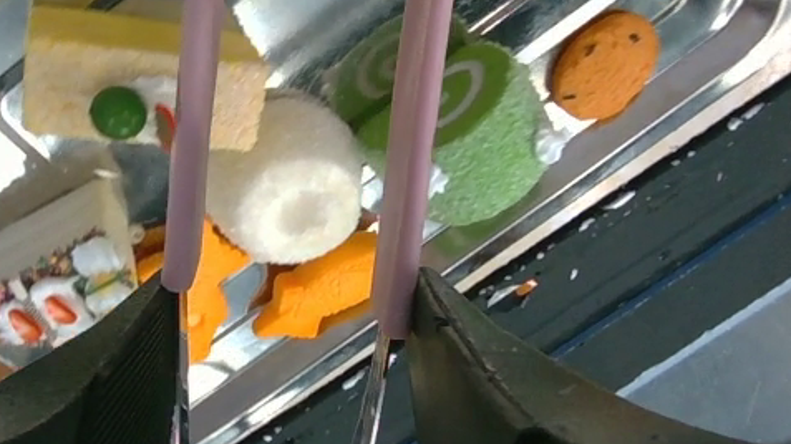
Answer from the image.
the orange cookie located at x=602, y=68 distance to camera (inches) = 10
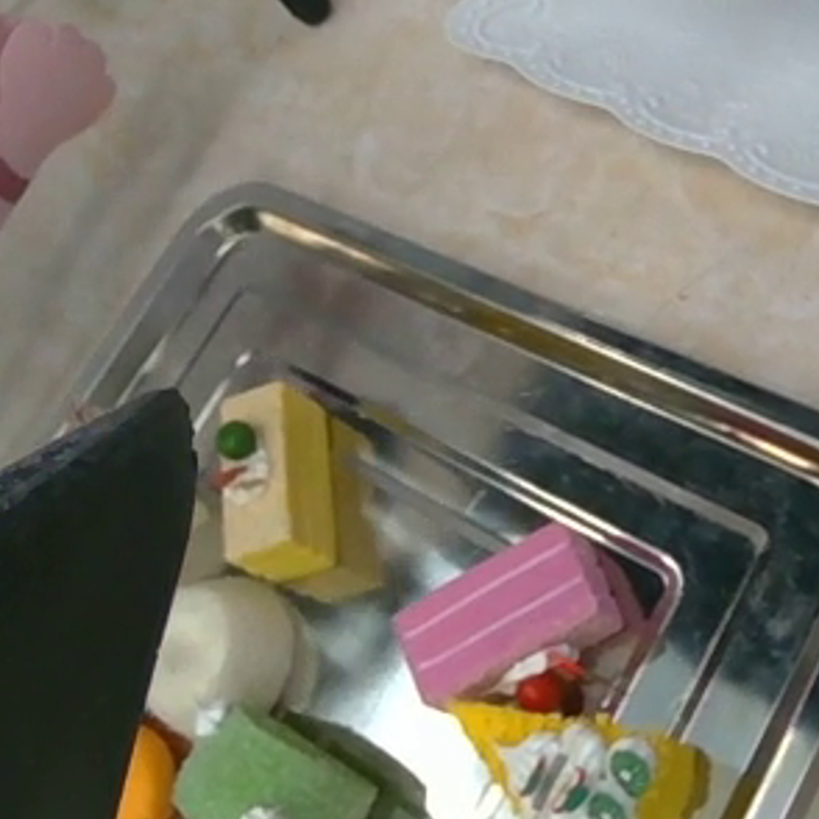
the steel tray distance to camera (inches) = 17
